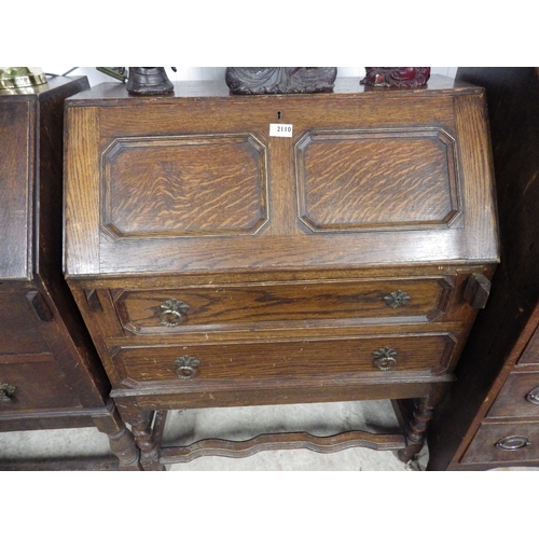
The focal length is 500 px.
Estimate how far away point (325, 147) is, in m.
0.877
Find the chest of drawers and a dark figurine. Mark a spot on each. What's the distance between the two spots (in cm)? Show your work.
Chest of drawers: at (278, 249), depth ≈ 85.4 cm
Dark figurine: at (280, 80), depth ≈ 89.2 cm
Gap across the image ≈ 30.5 cm
Depth gap = 89.2 − 85.4 = 3.8 cm
Total distance = √(gap across the image² + depth gap²) = √(30.5² + 3.8²) = 30.7 cm
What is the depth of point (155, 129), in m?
0.868
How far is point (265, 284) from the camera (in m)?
0.871
